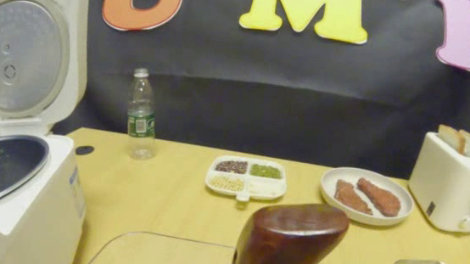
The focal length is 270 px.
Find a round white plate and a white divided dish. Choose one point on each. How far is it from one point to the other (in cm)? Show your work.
Round white plate: pixel (366, 196), depth ≈ 53.8 cm
White divided dish: pixel (246, 178), depth ≈ 56.0 cm
Difference across the image ≈ 25.9 cm
Depth difference = 56.0 - 53.8 = 2.2 cm
Distance = √(difference across the image² + depth difference²) = √(25.9² + 2.2²) = 26.0 cm
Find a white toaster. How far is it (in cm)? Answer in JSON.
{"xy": [456, 182], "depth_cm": 39.7}
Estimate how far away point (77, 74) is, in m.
0.267
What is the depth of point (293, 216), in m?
0.081
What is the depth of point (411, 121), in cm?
70.6
